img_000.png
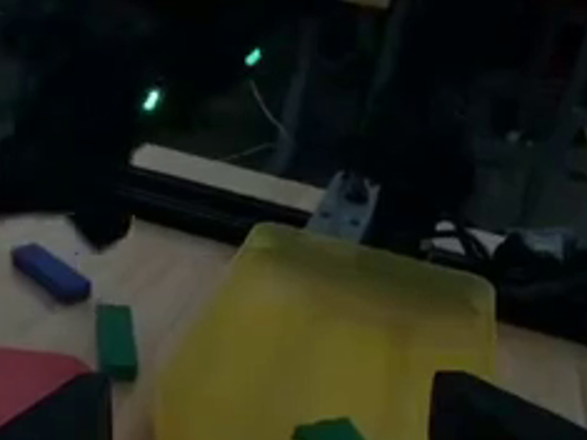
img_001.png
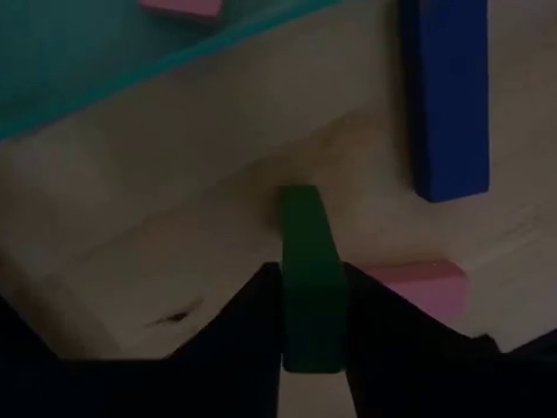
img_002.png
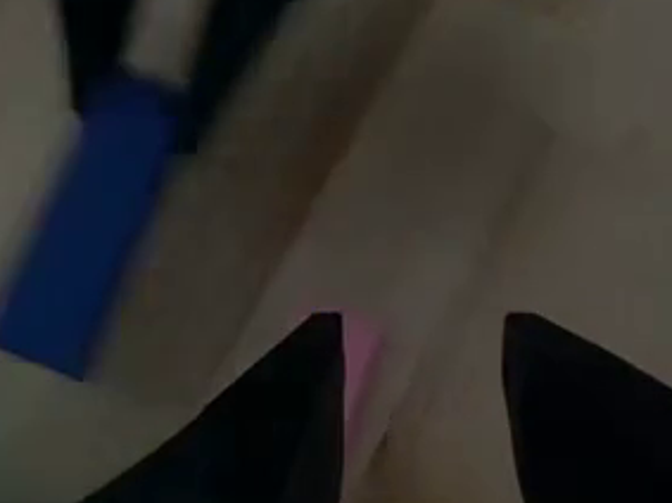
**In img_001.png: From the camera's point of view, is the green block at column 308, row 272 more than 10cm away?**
No

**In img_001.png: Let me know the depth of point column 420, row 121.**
That's 13.6cm.

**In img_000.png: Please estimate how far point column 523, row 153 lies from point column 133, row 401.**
Best guess: 300.1cm.

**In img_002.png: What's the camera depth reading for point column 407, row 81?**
22.5cm or so.

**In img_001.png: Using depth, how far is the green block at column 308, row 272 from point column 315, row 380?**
That's roughly 12.0cm.

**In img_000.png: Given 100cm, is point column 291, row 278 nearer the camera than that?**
Yes

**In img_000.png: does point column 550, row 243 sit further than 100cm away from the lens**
No

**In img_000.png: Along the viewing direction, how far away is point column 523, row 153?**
332.1cm.

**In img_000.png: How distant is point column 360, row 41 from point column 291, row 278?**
Roughly 238.6cm.

